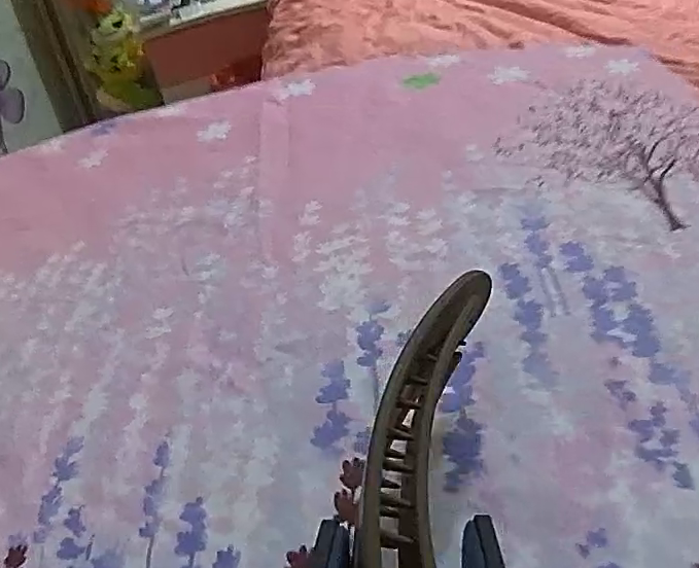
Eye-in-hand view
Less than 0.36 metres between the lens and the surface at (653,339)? Yes
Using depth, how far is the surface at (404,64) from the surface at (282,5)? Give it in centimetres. 131.2 centimetres
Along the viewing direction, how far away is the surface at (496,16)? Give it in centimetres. 123.8 centimetres
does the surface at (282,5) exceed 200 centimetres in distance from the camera No
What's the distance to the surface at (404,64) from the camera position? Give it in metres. 0.360 metres
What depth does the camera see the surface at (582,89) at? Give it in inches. 11.9 inches
